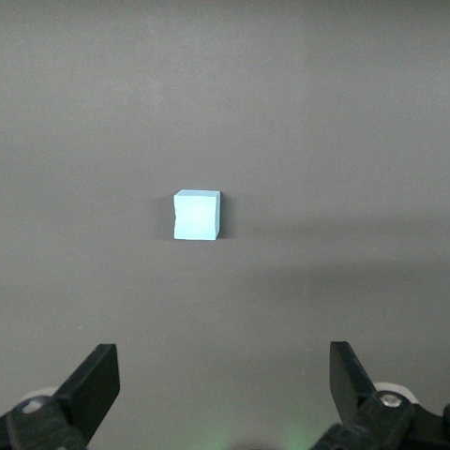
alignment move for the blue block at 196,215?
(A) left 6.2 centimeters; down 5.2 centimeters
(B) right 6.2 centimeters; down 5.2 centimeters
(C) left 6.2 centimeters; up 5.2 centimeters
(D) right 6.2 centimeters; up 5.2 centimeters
(C)
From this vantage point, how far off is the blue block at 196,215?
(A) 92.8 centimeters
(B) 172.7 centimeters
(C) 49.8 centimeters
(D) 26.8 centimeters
(C)
